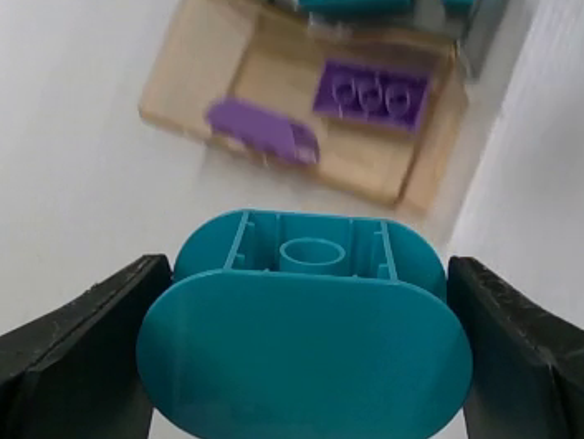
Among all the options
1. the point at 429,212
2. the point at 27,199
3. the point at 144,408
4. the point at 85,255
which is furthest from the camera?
the point at 27,199

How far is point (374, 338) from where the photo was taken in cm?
11.3

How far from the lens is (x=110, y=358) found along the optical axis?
11.1cm

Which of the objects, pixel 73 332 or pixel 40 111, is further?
pixel 40 111

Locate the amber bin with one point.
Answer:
(270,60)

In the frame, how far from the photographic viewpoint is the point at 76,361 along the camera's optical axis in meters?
0.097

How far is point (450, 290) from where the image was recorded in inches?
5.54

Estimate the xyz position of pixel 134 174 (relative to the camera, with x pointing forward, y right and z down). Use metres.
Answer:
(0.435, -0.104, -0.030)

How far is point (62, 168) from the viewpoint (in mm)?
462

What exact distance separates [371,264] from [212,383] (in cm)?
4.2

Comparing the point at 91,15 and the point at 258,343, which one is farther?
the point at 91,15

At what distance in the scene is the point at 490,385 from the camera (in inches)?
4.26

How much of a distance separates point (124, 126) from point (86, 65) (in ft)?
0.203

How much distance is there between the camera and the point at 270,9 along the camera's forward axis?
34.6 centimetres

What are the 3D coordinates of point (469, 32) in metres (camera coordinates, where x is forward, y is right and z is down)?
(0.296, 0.083, -0.088)

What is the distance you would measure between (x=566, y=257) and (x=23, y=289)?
1.159ft

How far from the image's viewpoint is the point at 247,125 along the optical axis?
0.366 meters

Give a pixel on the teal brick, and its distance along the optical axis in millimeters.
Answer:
(303, 358), 114 millimeters
